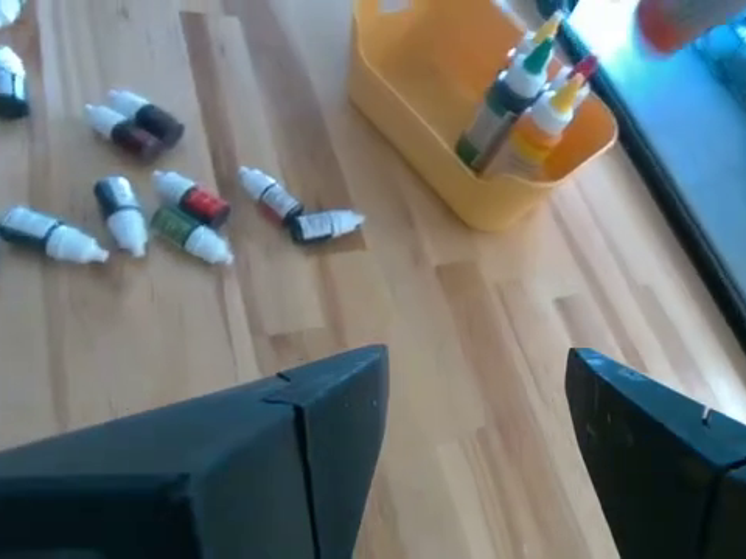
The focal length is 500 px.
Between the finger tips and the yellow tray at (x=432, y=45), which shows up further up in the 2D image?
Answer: the yellow tray at (x=432, y=45)
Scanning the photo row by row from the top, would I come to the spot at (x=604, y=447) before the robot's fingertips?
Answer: no
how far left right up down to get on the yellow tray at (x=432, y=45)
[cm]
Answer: 1.5 cm left and 9.5 cm up
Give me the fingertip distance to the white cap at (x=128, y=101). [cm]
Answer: approximately 31.9 cm
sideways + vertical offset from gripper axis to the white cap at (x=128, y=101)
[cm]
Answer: 20.6 cm left and 5.1 cm up
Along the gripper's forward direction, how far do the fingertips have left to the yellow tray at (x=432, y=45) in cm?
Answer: approximately 39.1 cm
